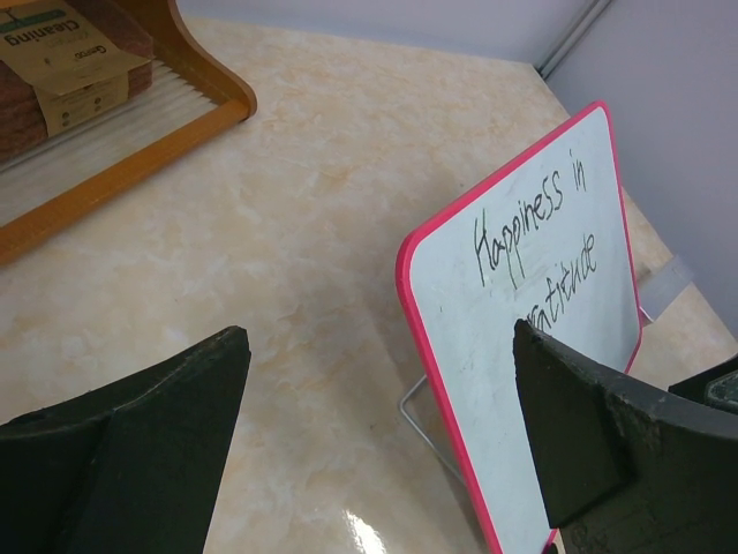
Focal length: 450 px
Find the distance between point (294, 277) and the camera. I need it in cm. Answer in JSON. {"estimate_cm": 40.2}
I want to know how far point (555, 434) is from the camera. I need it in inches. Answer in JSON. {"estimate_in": 4.4}
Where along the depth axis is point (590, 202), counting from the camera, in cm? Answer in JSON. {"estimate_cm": 40.1}
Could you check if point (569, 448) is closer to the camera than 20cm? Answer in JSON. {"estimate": true}
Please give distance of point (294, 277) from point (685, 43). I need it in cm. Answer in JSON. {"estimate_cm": 73.9}
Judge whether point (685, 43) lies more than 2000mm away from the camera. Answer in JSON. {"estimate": false}
